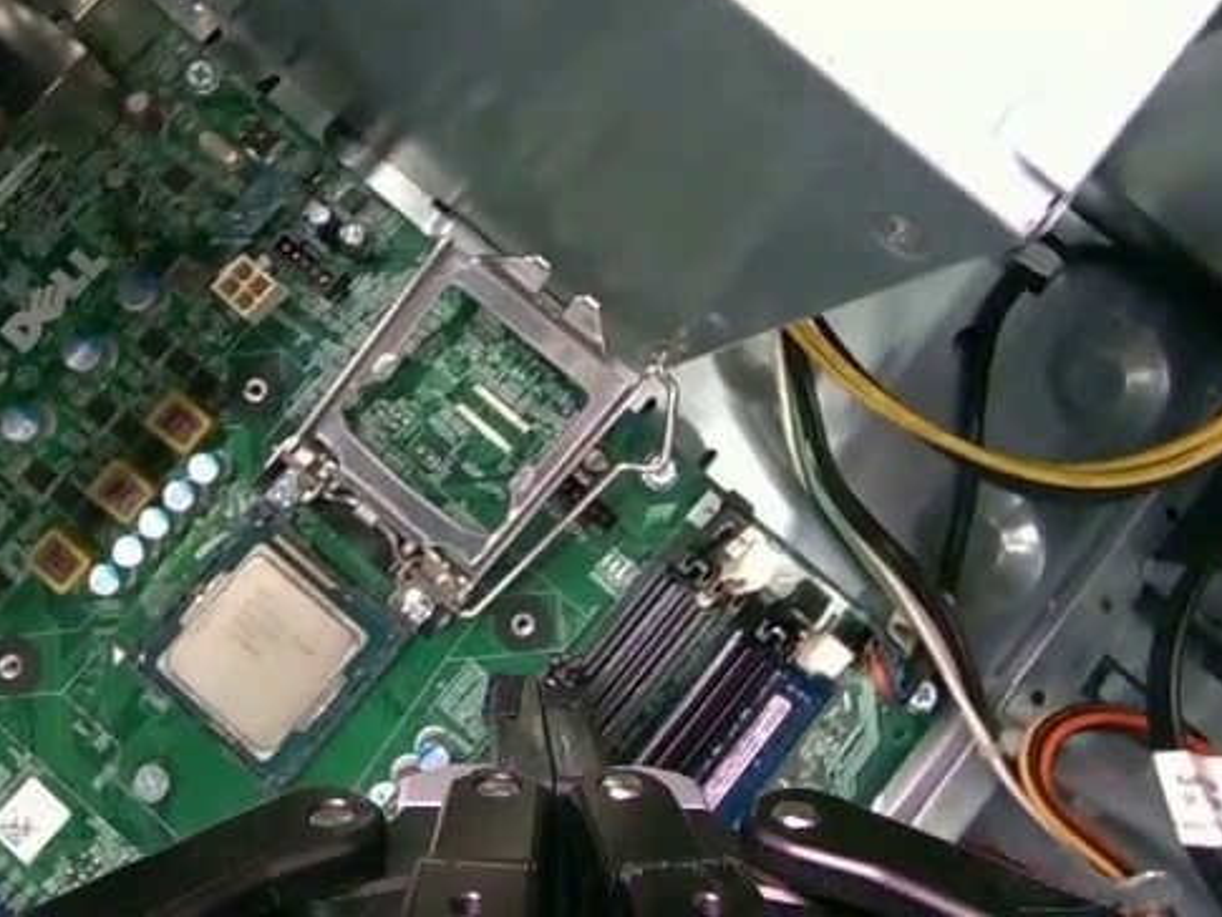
- Say the depth of the cpu. (Unit: m) Tell me briefly.
- In this image, the depth of the cpu is roughly 0.201 metres.
- In this image, is the cpu narrower than 0.06 metres? Answer yes or no.
- yes
